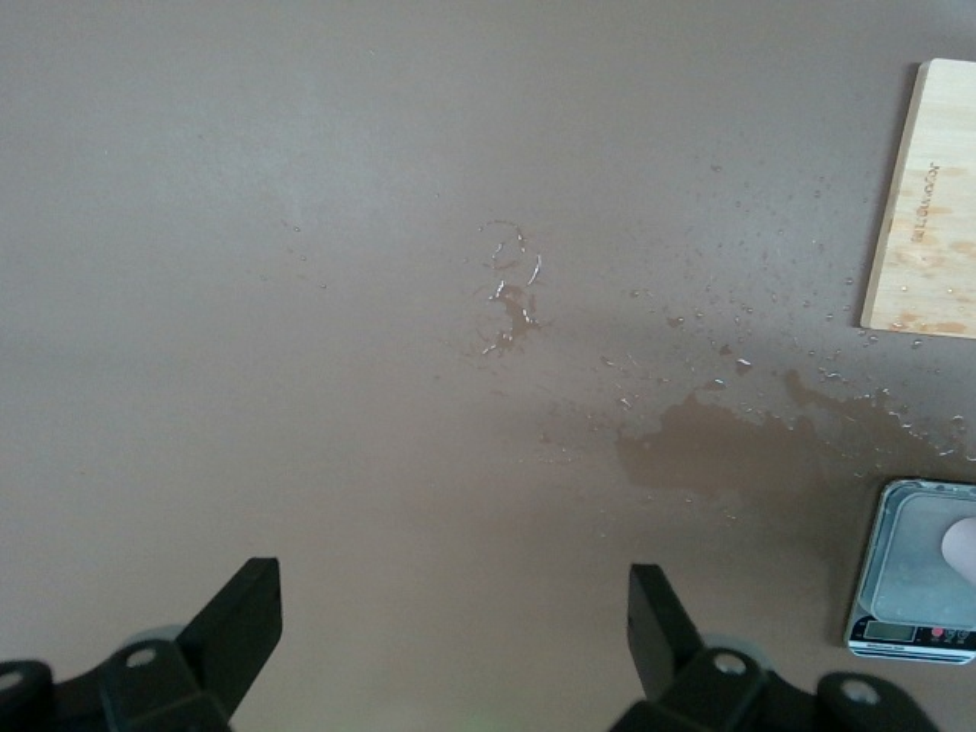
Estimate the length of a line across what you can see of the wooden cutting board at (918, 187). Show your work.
True span ≈ 23.5 cm
Edges: (918, 72), (918, 333)
Span in the image = 333 - 72 = 261 px
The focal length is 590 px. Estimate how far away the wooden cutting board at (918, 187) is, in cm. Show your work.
Distance from the camera = focal length * true span / span in the image = 590 * 23.5 / 261 = 53.1 cm
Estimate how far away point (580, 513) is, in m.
0.610
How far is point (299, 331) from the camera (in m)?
0.566
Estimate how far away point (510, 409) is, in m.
0.586
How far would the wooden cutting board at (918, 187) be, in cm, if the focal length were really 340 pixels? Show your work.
Distance from the camera = focal length * true span / span in the image = 340 * 23.5 / 261 = 30.6 cm
